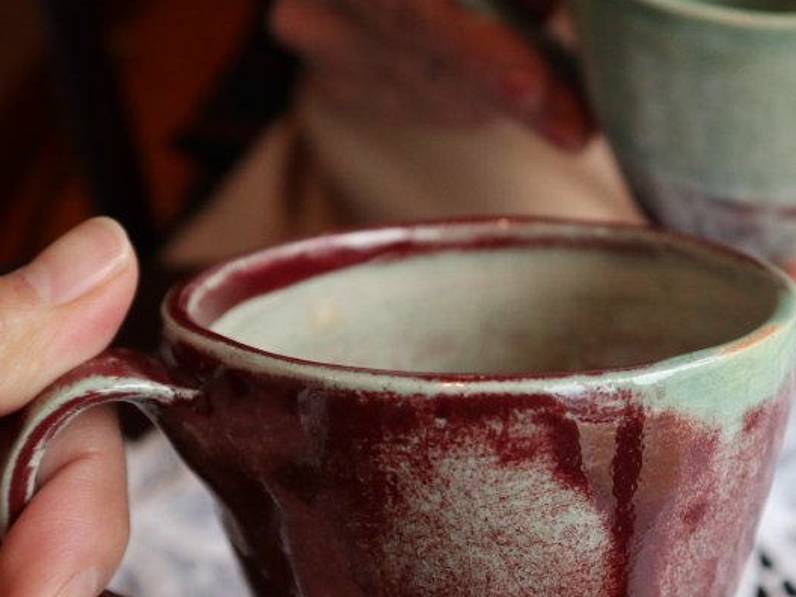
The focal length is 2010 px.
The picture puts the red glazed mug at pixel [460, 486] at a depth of 10.8 in.
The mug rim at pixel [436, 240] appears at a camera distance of 12.8 in.
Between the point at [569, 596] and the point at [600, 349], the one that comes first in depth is the point at [569, 596].
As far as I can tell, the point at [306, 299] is 12.5 in from the camera.
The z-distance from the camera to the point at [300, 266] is 12.4 in.
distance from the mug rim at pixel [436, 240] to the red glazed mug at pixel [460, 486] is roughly 2.4 in
